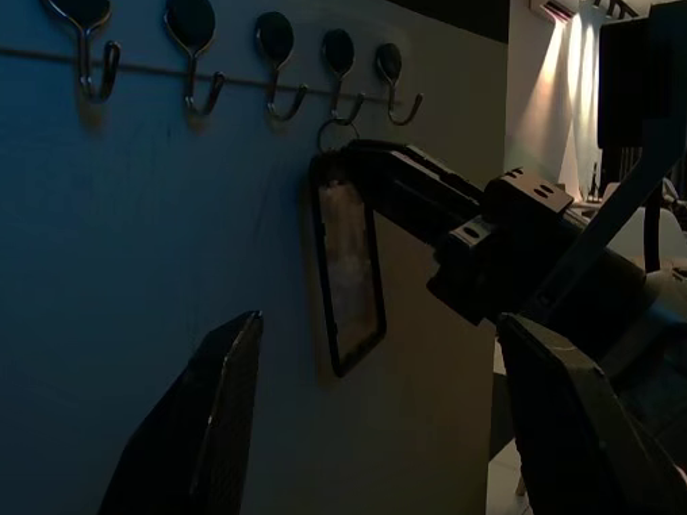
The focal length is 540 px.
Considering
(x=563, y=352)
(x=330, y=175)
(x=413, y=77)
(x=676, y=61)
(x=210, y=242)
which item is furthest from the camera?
(x=413, y=77)

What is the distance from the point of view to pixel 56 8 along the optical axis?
0.159 m

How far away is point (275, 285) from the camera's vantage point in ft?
0.793

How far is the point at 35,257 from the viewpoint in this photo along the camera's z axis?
162 mm

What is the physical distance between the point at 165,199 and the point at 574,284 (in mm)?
152

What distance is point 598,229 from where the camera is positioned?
0.606 feet

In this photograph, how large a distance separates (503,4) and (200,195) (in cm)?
32.1

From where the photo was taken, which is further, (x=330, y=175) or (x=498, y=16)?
(x=498, y=16)

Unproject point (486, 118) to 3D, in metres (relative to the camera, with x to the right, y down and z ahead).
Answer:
(0.105, -0.102, 0.400)

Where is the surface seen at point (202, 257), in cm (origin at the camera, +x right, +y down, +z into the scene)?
(-5.5, 0.0, 21.0)

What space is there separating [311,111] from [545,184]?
0.110 m

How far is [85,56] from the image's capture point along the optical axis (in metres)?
0.168

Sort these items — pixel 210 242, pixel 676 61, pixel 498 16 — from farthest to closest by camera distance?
pixel 498 16 > pixel 210 242 > pixel 676 61

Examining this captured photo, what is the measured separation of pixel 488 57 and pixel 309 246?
0.235 metres

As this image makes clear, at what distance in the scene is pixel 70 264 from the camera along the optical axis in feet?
0.559

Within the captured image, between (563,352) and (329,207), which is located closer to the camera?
(563,352)

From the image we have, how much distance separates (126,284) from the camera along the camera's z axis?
0.610ft

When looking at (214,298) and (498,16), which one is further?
(498,16)

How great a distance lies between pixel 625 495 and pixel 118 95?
0.586 feet

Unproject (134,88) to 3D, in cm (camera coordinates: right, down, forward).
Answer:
(-7.1, -5.7, 18.4)

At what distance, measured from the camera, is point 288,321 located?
24.9 cm

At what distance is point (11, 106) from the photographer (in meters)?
0.154
